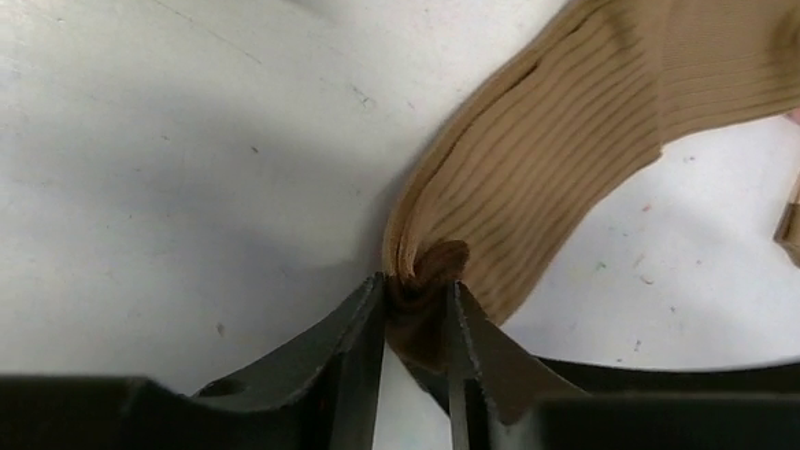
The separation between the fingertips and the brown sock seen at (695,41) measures 6.7 inches.
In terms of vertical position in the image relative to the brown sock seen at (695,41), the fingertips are further down.
